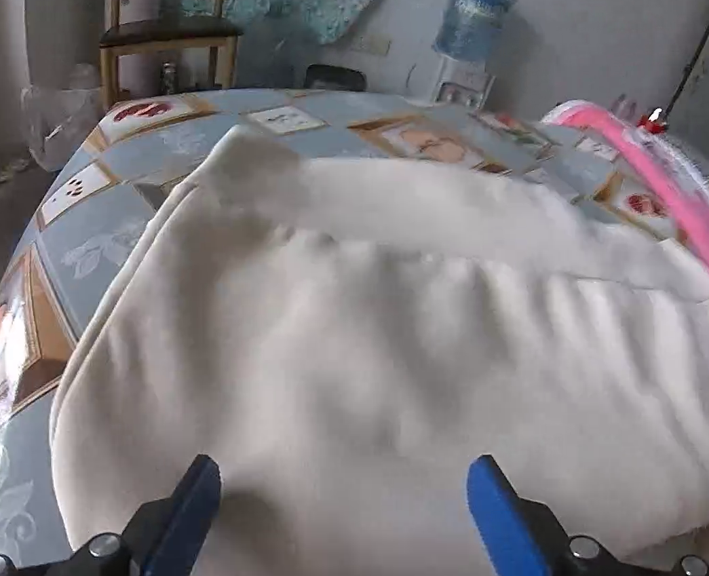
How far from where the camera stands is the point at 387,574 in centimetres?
10.4

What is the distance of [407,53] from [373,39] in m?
0.161

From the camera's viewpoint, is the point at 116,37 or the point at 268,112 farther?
the point at 116,37

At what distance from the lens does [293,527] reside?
0.106m

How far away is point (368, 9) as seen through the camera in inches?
57.46

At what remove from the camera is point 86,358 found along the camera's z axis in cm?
11.6

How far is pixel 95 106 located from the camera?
105.5 centimetres

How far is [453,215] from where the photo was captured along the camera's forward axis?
0.234m

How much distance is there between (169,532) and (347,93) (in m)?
0.478

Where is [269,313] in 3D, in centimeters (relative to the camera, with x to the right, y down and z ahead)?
(-3.3, 0.9, 16.0)

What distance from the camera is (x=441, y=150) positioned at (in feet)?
1.268

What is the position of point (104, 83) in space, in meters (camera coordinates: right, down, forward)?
(-0.673, -0.607, 0.911)

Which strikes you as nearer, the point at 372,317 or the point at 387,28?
the point at 372,317

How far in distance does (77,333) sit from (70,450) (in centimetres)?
8.3

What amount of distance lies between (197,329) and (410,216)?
134 millimetres

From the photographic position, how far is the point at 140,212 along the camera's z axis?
0.226m

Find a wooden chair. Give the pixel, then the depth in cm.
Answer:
(165, 32), 91.1 cm

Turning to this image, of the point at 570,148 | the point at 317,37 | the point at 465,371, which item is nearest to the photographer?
the point at 465,371
